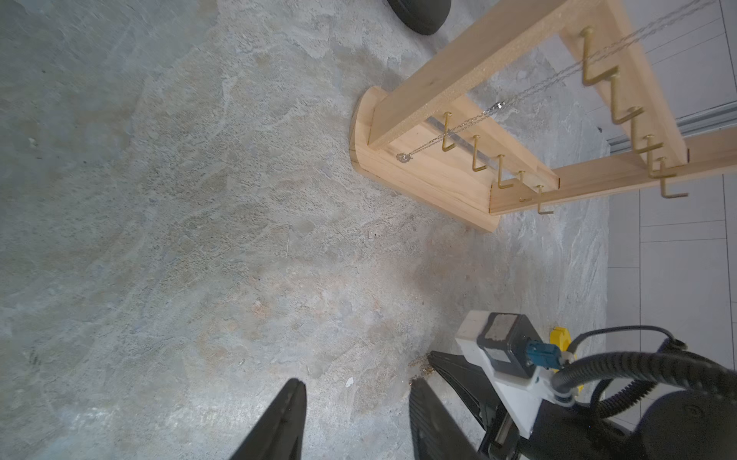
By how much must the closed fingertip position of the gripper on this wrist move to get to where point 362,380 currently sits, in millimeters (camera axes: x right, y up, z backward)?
(4, -74, -151)

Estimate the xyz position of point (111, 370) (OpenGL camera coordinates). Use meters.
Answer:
(-0.150, -0.074, -0.156)

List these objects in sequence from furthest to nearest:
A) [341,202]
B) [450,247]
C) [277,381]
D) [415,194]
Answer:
[450,247] → [415,194] → [341,202] → [277,381]

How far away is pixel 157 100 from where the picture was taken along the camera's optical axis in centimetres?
17.5

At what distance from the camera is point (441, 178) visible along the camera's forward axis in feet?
1.000

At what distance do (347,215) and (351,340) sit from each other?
11.1 centimetres

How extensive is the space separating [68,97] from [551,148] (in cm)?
64.5

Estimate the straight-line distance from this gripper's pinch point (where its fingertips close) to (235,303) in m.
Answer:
0.135

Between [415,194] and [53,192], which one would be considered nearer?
[53,192]

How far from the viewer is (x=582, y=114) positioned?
584 millimetres

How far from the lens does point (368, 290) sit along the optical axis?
25.6 centimetres

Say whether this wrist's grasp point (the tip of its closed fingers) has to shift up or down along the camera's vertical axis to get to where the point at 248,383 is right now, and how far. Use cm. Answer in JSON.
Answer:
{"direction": "down", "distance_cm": 5.0}

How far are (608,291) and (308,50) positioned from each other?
0.823 m

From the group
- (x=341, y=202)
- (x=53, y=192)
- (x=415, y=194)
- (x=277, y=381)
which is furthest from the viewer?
(x=415, y=194)

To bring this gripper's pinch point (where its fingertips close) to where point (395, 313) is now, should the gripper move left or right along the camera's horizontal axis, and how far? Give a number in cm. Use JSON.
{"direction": "right", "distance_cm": 4.0}

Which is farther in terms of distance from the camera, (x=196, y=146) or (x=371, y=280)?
(x=371, y=280)

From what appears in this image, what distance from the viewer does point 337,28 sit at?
9.95 inches

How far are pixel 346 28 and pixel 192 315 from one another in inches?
11.05

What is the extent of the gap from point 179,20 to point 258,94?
0.209ft

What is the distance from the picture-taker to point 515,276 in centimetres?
40.1

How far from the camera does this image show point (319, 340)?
227mm

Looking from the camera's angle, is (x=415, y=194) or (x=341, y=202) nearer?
(x=341, y=202)

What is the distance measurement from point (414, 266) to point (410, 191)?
7.8 centimetres

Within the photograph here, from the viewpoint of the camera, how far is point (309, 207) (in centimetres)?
22.8

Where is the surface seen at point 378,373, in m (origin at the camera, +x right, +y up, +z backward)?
(0.021, -0.124, -0.257)

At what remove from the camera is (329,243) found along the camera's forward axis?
9.29 inches

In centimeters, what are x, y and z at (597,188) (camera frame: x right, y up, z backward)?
(24.2, 5.0, -25.9)
